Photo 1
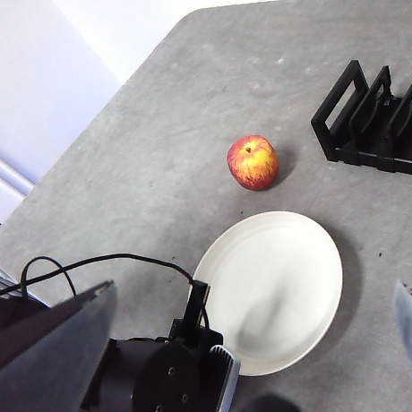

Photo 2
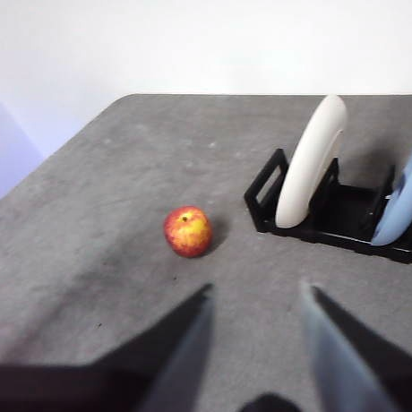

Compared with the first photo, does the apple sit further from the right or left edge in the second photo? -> right
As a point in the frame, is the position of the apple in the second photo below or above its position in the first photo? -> below
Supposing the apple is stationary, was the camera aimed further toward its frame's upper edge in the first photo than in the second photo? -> no
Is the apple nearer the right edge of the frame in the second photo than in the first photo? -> no
